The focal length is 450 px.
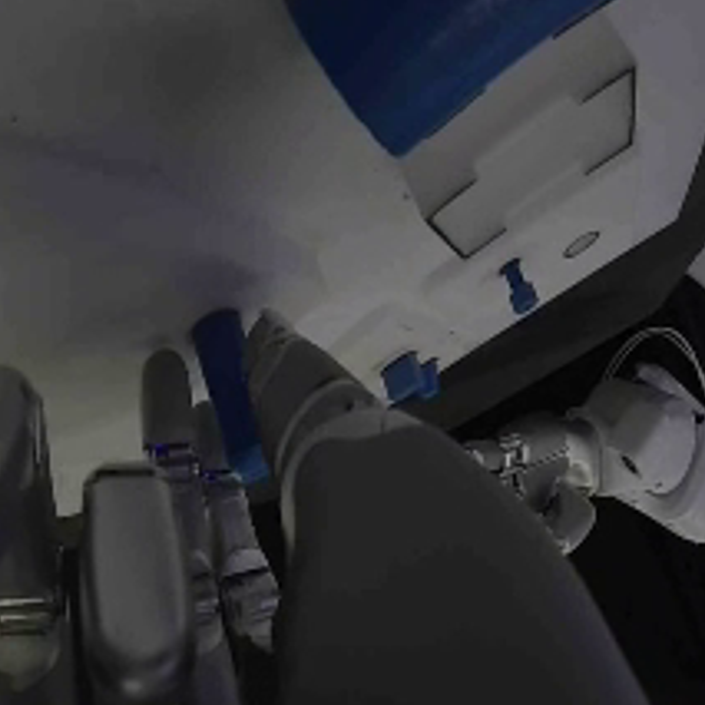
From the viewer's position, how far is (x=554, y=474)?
1.206ft

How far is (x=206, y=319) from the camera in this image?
14.3cm

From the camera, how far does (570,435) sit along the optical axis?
371mm

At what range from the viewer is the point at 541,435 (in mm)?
367

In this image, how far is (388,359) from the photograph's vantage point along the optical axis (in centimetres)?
26.0

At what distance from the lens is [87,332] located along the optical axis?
0.387ft

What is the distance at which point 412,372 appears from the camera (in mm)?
262

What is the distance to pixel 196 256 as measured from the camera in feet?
0.397

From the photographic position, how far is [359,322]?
0.205m
